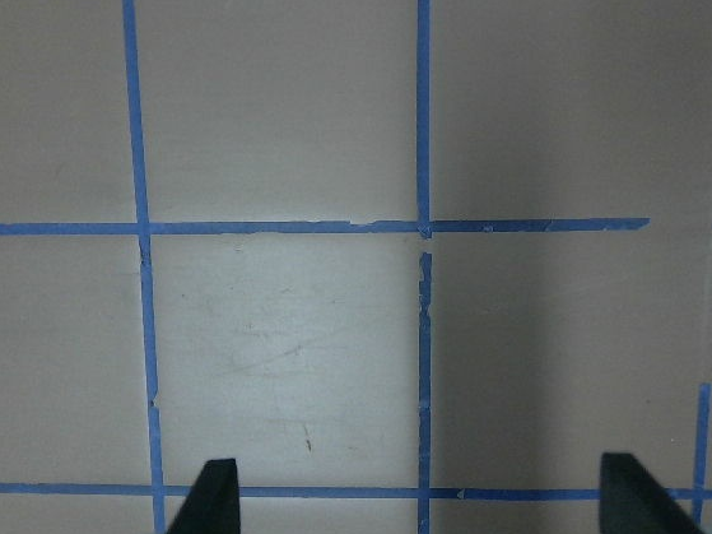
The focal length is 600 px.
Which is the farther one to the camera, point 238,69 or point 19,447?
point 19,447

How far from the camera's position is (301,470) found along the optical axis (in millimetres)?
540

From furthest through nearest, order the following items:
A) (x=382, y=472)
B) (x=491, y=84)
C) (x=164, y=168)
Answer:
(x=382, y=472) → (x=164, y=168) → (x=491, y=84)

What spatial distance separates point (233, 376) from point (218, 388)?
1.8 centimetres

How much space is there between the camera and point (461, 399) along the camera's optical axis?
51.8 centimetres

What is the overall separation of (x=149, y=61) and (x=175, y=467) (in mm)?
352

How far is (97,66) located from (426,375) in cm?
37.4

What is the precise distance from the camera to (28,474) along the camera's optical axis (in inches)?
21.98

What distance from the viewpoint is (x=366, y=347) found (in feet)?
1.692

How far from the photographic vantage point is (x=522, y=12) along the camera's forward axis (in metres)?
0.456

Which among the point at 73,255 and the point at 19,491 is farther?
the point at 19,491

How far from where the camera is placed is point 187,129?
0.492 m

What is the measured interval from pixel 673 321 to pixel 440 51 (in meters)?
0.297

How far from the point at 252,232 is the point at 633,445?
0.378 metres

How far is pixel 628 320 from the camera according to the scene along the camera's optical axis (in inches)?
19.54

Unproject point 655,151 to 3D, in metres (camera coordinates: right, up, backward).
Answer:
(0.241, 0.093, -0.469)

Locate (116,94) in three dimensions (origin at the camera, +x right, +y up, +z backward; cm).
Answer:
(-19.5, 14.1, -49.0)

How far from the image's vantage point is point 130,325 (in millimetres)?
526

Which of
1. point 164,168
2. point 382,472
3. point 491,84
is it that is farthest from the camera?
point 382,472

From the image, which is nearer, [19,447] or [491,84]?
[491,84]

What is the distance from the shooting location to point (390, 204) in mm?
492

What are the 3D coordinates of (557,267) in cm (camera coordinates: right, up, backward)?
(16.8, 0.0, -49.2)

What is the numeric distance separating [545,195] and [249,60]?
264mm
